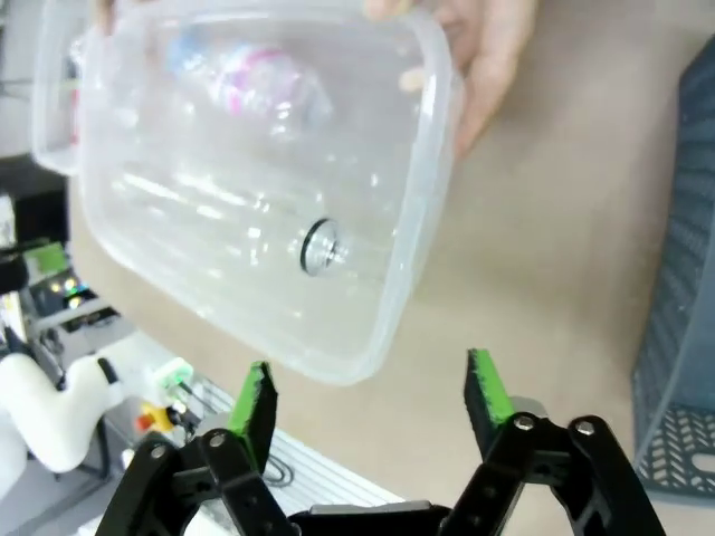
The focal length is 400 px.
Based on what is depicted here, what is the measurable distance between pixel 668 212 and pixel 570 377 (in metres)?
0.165

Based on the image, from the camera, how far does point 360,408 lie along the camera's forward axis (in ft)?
1.418

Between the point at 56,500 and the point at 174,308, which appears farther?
the point at 56,500

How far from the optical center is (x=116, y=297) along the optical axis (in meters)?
0.629

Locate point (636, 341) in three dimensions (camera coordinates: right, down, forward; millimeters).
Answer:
(234, 55, 282)

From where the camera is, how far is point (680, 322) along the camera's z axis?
0.187 meters

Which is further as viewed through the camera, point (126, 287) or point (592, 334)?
point (126, 287)

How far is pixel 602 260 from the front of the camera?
282 mm

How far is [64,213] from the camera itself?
142.3 centimetres

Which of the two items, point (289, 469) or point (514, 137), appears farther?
point (289, 469)

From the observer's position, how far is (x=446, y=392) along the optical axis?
1.238 ft

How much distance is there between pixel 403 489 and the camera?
43.8 centimetres

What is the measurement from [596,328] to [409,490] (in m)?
0.287

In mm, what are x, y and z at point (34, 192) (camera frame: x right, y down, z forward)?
(-1283, -330, 1213)

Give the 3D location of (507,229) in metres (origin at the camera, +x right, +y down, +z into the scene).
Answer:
(0.122, -0.038, 0.313)

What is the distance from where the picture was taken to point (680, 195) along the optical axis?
0.216 meters

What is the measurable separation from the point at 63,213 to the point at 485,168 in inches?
70.19

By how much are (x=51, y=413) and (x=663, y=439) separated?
0.804 metres

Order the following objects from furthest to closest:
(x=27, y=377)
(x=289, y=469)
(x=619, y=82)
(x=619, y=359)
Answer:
(x=289, y=469)
(x=27, y=377)
(x=619, y=359)
(x=619, y=82)

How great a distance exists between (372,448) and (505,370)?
0.626 ft

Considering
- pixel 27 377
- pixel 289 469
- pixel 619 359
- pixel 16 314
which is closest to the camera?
pixel 619 359

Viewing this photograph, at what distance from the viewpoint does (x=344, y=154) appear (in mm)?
326

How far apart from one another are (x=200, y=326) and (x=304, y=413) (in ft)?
0.618
